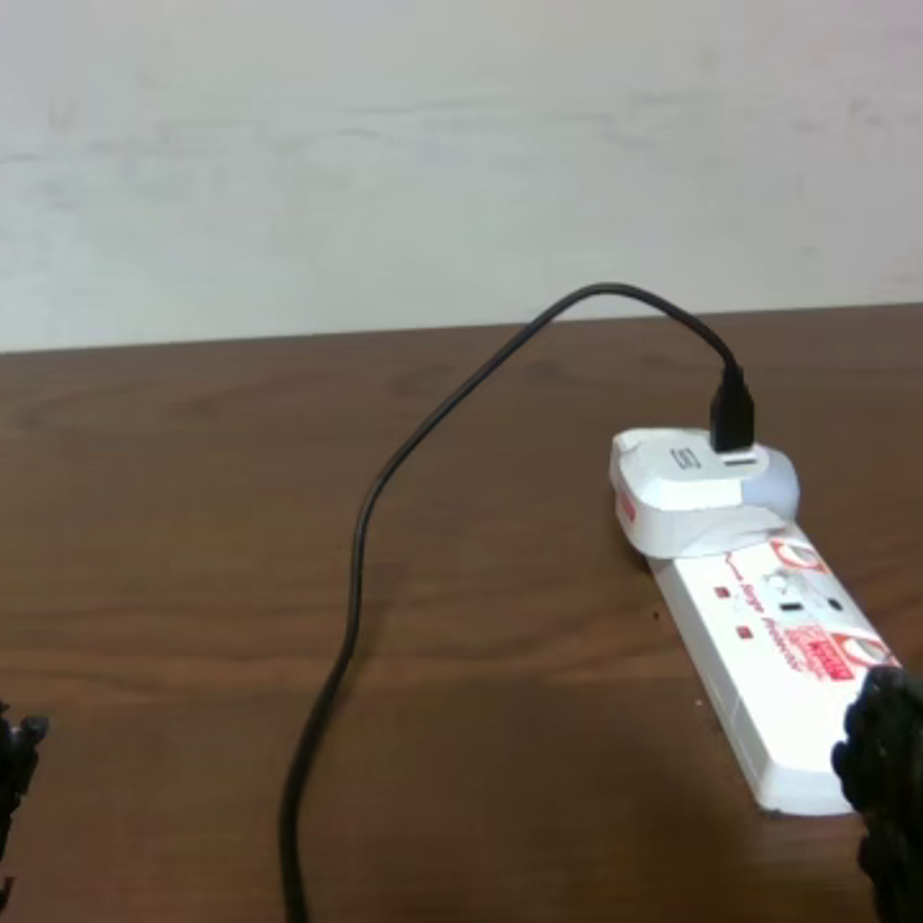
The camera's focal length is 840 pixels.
Q1. Mirror this picture across its vertical midline: is the socket now right or left of centre?
a. right
b. left
A1. b. left

Q2. Taking leftward in the camera view as positive, is the sideways position of the socket minus that of the gripper negative or positive?
a. positive
b. negative
A2. b. negative

Q3. With a gradient filter shading the lower part of the frame, which of the socket or the adapter receives heavier shading?
a. the adapter
b. the socket
A3. b. the socket

Q4. Hit the adapter from its left side, as seen in the image: would it move toward the picture's middle?
a. no
b. yes
A4. a. no

